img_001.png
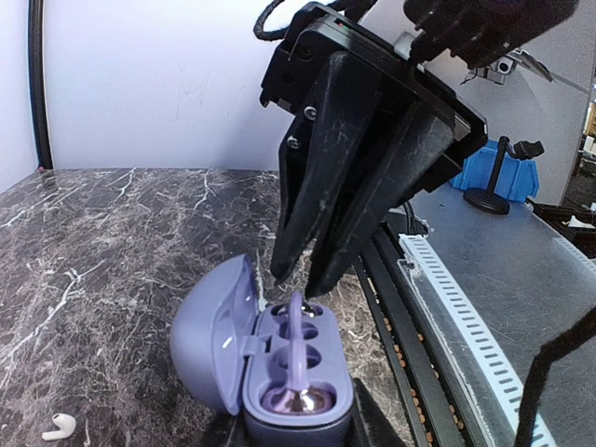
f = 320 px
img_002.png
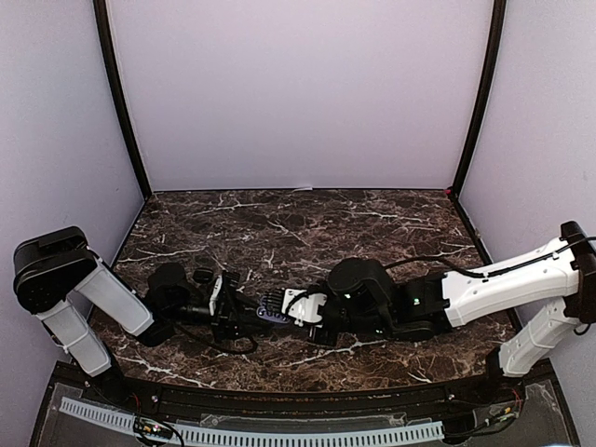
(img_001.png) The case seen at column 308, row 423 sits 5.9cm from the camera.
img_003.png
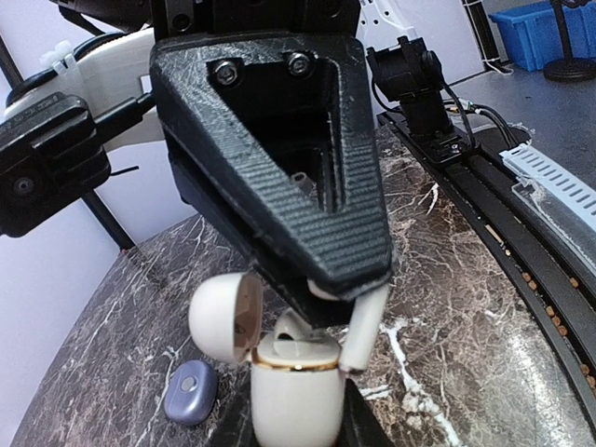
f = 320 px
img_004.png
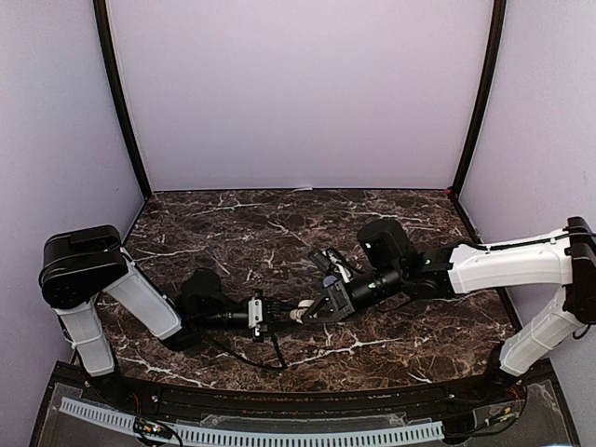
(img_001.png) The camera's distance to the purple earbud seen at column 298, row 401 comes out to 6.4cm.
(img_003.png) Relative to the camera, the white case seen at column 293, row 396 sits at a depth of 5.7cm.
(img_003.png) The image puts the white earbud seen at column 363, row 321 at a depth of 6.0cm.
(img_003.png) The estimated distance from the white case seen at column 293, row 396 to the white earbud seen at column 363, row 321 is 2.0cm.
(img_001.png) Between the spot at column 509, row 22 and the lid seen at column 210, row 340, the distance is 11.9cm.
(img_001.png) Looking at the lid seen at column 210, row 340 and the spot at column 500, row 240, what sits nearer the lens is the lid seen at column 210, row 340.
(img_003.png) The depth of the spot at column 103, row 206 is 76.5cm.
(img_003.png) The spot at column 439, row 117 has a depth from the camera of 38.8cm.
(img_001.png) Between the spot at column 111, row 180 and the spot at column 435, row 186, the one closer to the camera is the spot at column 435, row 186.
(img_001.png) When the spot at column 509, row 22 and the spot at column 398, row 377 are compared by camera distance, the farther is the spot at column 398, row 377.
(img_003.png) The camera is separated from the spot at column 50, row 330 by 50.9cm.
